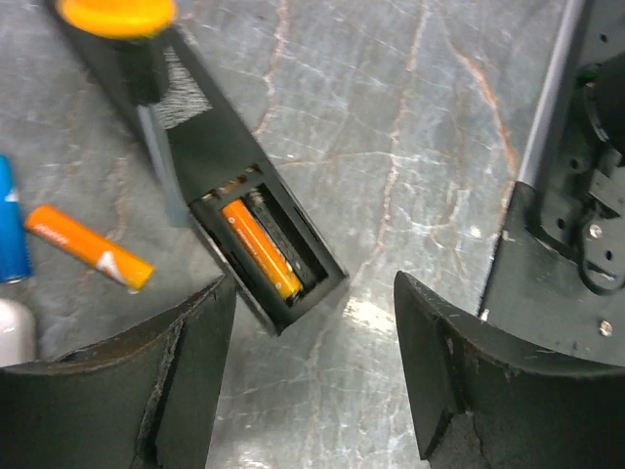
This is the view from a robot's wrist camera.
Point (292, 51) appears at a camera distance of 179 millimetres.
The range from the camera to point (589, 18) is 248 millimetres.
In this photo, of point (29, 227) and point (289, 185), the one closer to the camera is point (29, 227).
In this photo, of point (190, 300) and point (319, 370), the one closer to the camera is point (190, 300).
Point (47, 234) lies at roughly 128 millimetres from the camera.
